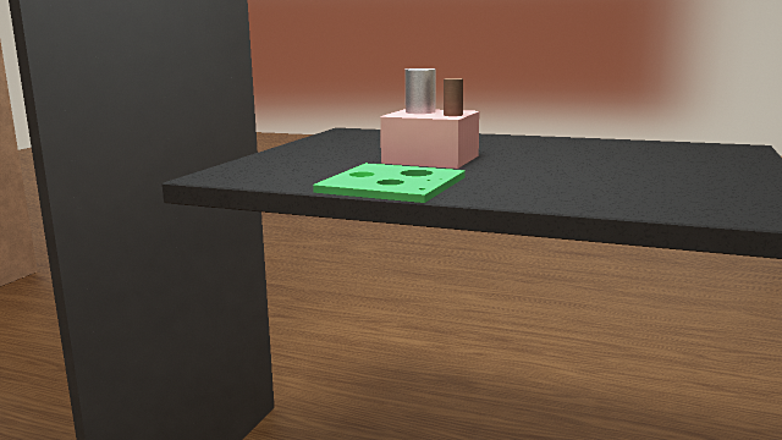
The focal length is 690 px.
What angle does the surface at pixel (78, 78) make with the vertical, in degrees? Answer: 0
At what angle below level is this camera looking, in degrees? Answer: 16
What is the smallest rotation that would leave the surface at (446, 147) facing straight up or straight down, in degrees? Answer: 90
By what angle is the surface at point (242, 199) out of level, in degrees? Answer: 90
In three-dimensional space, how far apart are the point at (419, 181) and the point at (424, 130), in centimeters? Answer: 16
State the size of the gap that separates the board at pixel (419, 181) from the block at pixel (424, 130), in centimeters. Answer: 6
